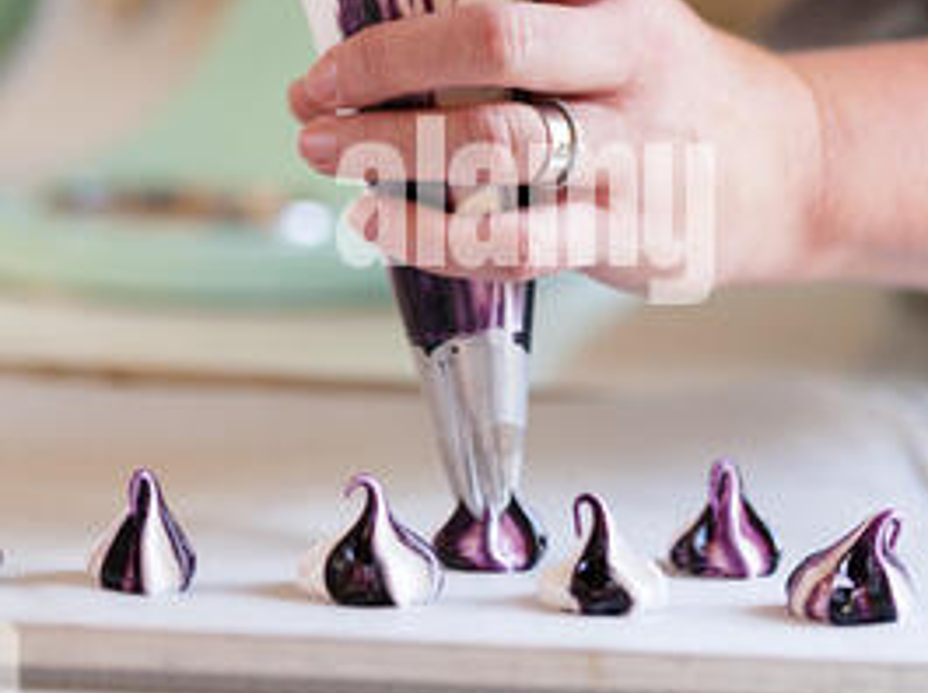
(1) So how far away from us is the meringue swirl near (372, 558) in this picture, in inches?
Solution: 29.7 in
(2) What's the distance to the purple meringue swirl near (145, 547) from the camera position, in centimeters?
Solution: 76.6 cm
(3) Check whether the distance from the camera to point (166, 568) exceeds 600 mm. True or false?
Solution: true
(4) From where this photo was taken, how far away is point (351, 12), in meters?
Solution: 0.794 m
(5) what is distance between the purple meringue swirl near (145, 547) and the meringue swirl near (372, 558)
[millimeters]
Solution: 57 mm
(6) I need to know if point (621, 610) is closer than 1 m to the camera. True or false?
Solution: true
